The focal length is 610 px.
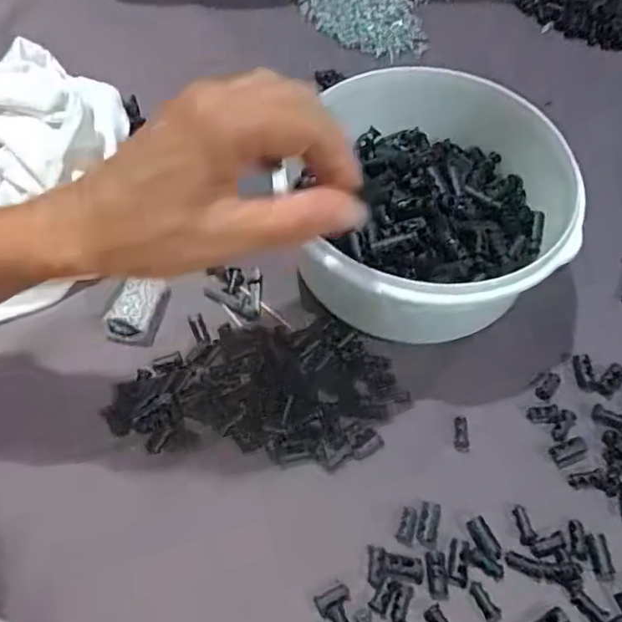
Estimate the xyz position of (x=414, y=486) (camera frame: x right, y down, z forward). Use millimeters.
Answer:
(53, 90, 313)

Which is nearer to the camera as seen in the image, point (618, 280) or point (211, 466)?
point (211, 466)

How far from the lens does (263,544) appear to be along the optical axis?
297 millimetres

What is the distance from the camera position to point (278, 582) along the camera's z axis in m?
0.289

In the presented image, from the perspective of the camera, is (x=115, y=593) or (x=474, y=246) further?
(x=474, y=246)

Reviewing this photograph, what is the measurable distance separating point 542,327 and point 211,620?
0.241 metres

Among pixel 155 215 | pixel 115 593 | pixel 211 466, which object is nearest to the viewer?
pixel 155 215

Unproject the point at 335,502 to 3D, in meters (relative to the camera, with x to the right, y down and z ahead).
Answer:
(0.012, 0.097, 0.309)

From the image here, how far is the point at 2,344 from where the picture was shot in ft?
1.142

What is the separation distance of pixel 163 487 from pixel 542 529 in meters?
0.191

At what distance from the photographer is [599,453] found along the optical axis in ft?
1.058

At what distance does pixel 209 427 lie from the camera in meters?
0.330

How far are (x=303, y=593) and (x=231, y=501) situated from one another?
56 millimetres

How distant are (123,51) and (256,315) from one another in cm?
32.5

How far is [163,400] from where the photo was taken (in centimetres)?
33.7

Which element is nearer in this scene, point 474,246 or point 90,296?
point 474,246

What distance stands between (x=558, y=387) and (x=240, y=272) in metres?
0.197

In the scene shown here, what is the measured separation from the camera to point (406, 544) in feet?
0.978

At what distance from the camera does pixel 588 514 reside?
307mm

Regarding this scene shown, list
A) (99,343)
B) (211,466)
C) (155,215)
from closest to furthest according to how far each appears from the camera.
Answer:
(155,215) → (211,466) → (99,343)

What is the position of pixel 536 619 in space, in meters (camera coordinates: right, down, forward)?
(0.104, 0.143, 0.283)

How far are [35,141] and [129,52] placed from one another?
21.3 cm

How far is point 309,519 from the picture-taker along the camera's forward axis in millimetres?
304
